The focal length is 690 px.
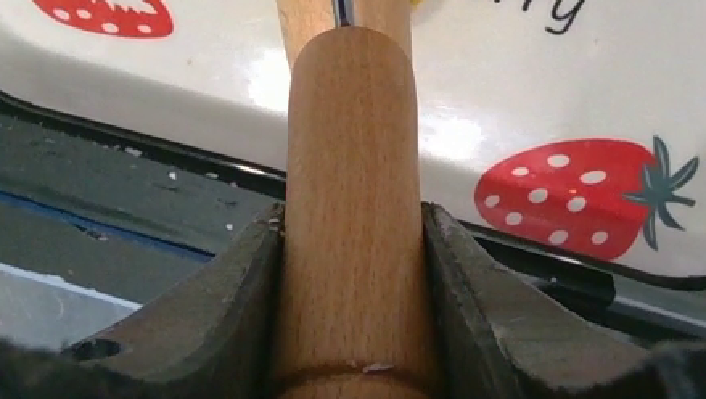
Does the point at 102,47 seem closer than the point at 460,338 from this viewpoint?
No

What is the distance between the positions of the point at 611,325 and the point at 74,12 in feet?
0.920

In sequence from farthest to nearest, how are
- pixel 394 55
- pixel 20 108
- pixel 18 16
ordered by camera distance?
pixel 20 108 > pixel 18 16 > pixel 394 55

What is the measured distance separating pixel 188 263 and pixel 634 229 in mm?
215

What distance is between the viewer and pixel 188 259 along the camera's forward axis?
35.8 centimetres

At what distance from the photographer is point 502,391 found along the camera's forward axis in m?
0.074

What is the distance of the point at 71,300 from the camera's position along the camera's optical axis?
408mm

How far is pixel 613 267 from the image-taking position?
295 mm

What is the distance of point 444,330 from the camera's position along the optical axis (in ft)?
0.359

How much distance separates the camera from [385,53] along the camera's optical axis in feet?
0.486

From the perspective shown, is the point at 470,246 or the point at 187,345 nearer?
the point at 187,345

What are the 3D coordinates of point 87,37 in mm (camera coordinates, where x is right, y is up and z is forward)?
(-103, 63, 264)

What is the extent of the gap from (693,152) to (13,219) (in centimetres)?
32.0

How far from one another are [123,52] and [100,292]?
0.178 metres

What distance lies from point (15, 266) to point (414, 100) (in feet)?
1.044

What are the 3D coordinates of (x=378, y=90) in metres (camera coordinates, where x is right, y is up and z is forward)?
(0.005, 0.022, 0.141)

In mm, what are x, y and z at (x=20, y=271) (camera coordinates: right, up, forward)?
(-187, -40, 393)

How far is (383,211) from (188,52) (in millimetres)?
165

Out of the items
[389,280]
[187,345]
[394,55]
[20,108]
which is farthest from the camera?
[20,108]

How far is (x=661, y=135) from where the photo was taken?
25.5cm

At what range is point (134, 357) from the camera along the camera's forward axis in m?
0.071

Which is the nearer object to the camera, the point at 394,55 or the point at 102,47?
the point at 394,55

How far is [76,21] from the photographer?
10.19 inches
